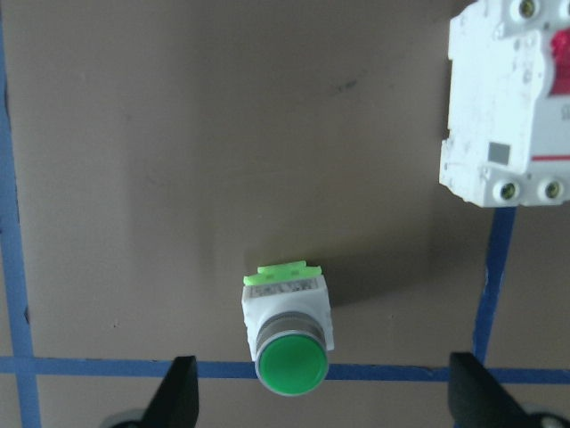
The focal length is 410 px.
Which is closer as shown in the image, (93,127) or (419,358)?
(93,127)

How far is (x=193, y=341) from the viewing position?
21.6 centimetres

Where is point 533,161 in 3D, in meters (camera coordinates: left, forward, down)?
(-0.084, 0.142, -0.017)

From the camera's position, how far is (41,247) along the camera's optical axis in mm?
200

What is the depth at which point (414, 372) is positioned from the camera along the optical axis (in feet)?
0.74

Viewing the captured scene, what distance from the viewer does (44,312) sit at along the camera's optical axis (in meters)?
0.21

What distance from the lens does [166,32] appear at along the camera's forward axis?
17.9cm

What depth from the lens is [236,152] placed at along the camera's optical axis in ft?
0.63

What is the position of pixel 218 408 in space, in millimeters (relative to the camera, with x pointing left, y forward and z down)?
(39, 226, 108)

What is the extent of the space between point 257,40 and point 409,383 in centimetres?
19.4

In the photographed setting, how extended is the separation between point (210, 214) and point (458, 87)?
0.13m

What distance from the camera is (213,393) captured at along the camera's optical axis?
0.735 ft

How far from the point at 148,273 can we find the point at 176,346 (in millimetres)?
43

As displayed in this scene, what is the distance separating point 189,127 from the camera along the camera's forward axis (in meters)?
0.19

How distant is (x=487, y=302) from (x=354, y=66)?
0.14 m

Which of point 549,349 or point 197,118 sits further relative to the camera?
point 549,349

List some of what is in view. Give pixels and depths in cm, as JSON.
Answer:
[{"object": "breaker", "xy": [509, 102], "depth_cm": 14.6}, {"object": "button", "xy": [287, 329], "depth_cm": 15.1}]

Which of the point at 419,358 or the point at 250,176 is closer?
the point at 250,176
